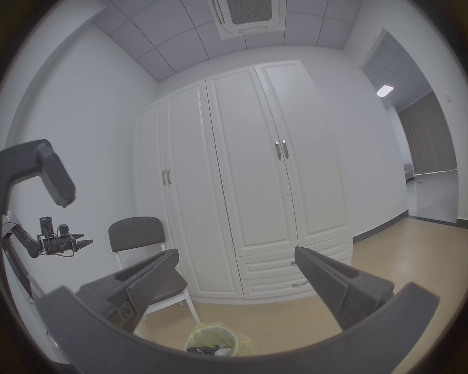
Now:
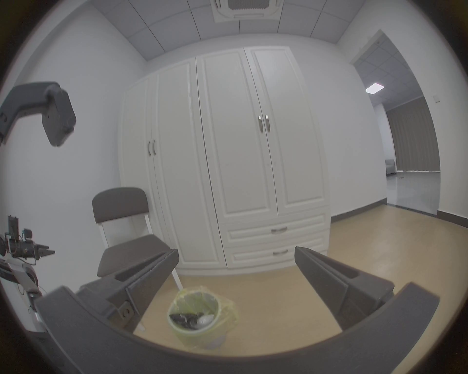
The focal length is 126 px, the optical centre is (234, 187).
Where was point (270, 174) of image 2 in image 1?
[290, 204]
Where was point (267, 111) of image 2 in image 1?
[283, 135]
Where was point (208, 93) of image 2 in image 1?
[221, 119]
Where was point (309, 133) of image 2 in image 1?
[330, 156]
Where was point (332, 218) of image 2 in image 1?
[354, 238]
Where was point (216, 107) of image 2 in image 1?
[230, 133]
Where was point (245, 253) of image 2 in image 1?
[263, 284]
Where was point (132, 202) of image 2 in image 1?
[148, 232]
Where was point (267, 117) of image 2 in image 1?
[284, 142]
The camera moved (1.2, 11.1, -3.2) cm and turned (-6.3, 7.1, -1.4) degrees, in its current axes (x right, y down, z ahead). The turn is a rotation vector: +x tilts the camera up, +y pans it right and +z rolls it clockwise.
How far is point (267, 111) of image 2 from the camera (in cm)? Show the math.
In image 1: (283, 135)
Lens distortion: too large to triangulate
Depth by eye ≈ 73.5 cm
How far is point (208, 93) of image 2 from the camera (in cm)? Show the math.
In image 1: (221, 119)
Lens distortion: too large to triangulate
Depth by eye ≈ 74.5 cm
